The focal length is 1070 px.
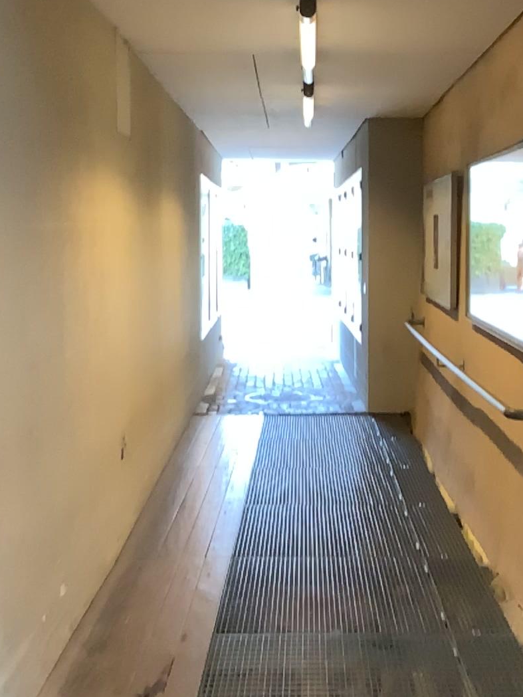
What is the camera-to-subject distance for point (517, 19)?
15.0 feet

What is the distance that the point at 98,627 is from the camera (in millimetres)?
4358

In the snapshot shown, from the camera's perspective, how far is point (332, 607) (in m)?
4.58

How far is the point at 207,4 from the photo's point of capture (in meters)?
4.47

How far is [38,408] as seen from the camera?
146 inches

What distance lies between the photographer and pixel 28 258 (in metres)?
3.61

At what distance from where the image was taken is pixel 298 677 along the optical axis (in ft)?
12.8

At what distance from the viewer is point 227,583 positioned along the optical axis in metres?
4.91

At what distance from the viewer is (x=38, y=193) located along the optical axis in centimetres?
366
